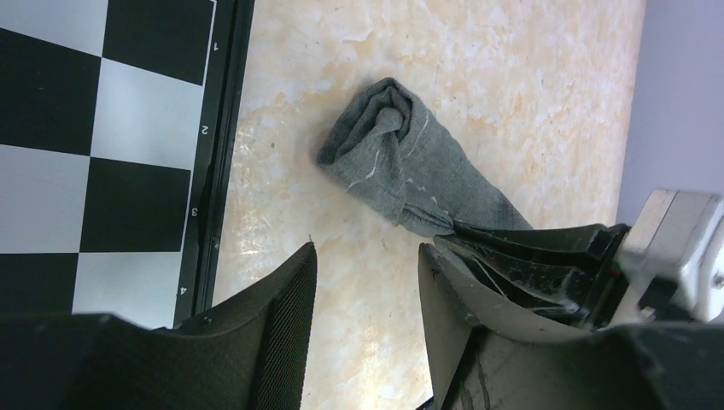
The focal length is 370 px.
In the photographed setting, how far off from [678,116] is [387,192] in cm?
69.2

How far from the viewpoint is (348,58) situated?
0.743ft

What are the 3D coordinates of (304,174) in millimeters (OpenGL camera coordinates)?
(-38, 18, -218)

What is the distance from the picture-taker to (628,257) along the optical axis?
154 millimetres

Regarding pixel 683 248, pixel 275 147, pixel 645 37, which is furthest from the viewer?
pixel 645 37

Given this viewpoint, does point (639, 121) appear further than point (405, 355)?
Yes

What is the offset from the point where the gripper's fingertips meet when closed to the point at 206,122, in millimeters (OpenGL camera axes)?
(-69, 54, -7)

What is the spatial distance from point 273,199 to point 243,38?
8.3 cm

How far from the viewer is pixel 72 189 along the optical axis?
129 millimetres

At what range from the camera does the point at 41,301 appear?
0.13 m

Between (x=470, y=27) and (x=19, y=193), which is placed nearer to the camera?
(x=19, y=193)

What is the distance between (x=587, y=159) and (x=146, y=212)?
0.58m

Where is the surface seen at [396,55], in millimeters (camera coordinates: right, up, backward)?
(20, 103, -253)

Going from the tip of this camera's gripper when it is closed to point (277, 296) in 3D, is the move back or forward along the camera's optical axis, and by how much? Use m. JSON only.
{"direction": "back", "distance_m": 0.059}

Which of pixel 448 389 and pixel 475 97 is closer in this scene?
pixel 448 389

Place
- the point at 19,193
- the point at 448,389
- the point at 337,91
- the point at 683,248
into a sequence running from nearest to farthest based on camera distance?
the point at 448,389 < the point at 19,193 < the point at 683,248 < the point at 337,91

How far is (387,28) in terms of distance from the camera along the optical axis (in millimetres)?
244

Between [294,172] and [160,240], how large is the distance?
0.08 meters

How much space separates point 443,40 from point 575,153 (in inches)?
12.55

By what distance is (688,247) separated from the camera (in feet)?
0.46

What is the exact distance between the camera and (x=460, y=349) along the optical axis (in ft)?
0.26

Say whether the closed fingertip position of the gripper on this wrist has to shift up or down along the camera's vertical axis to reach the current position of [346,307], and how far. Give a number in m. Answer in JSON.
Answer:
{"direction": "down", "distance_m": 0.052}

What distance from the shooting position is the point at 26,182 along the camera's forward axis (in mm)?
121

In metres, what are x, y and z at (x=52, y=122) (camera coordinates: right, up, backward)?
(-0.106, 0.028, -0.123)

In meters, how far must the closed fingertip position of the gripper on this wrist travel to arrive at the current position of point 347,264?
0.11

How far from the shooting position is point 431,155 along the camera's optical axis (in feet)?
0.90

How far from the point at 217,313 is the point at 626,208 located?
85.9 centimetres
